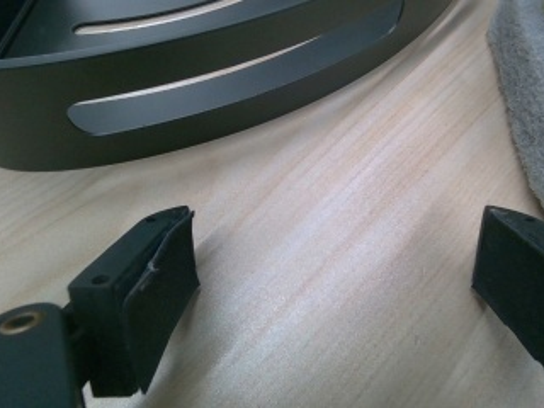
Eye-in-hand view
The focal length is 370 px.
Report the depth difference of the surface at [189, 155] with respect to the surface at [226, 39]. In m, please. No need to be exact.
It's 0.03m deeper.

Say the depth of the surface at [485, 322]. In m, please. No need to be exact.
0.09m, roughly.

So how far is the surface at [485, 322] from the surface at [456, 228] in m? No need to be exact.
roughly 0.03m

